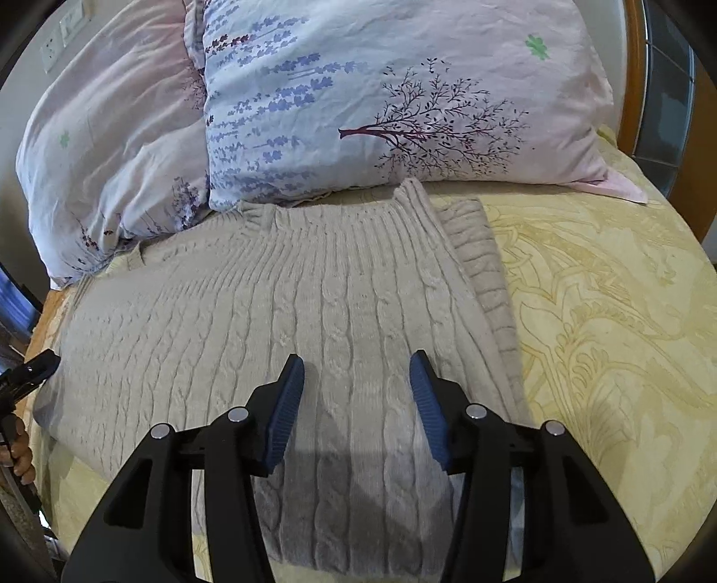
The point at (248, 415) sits 2.9 in from the camera.
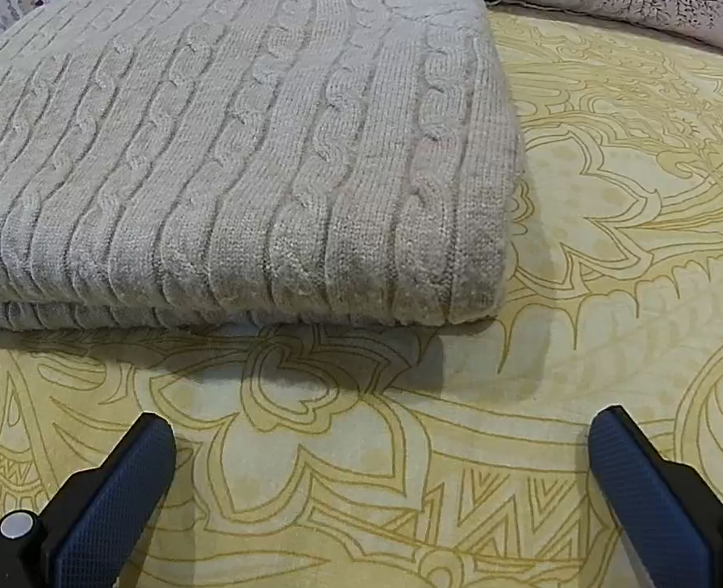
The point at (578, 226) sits 5.9 in from the camera.
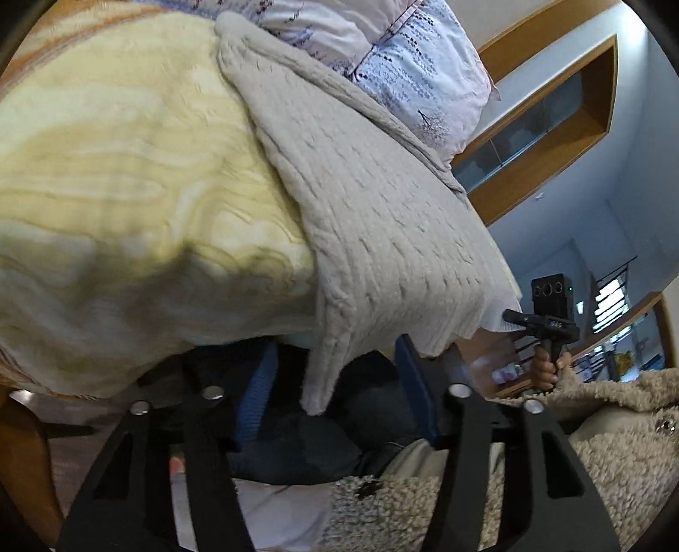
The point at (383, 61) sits 15.2 in from the camera.
